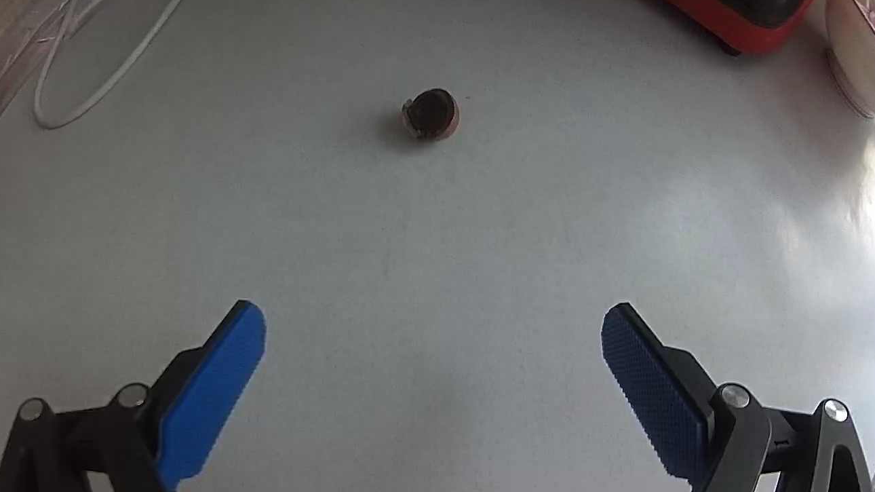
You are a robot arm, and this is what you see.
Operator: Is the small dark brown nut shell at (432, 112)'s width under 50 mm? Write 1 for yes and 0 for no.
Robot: 1
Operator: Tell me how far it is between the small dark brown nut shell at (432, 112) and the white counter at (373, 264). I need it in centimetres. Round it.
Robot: 7
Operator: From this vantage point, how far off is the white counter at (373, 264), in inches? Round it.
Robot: 6
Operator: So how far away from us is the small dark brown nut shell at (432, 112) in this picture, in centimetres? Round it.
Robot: 17
